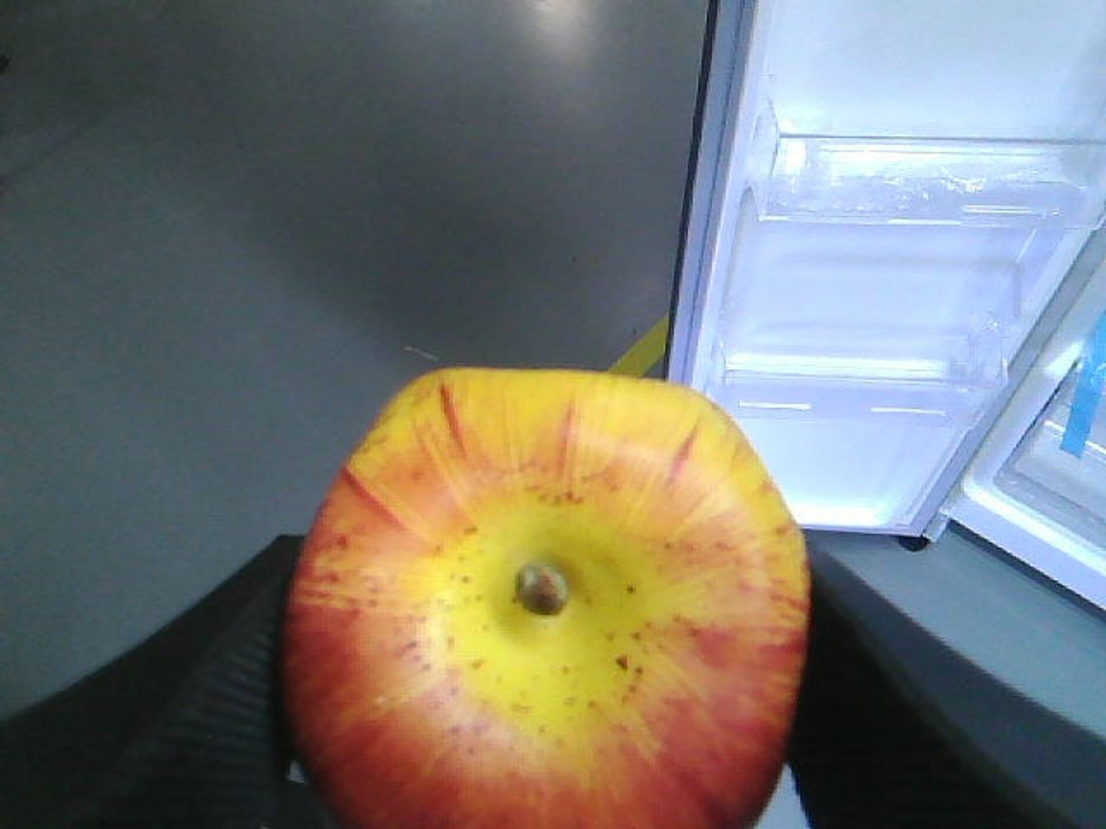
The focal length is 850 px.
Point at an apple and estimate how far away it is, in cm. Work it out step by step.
Position in the image: (550, 594)
Opposite edges: (289, 598), (807, 598)
Size in pixels = 807 - 289 = 518 px
Physical size ≈ 6.0 cm
Depth = focal length * physical size / size in pixels = 850 * 6.0 / 518 = 9.8 cm
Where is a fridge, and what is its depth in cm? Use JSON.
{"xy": [892, 284], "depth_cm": 84.6}
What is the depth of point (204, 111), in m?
2.037
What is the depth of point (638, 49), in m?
2.140
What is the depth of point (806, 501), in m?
1.166
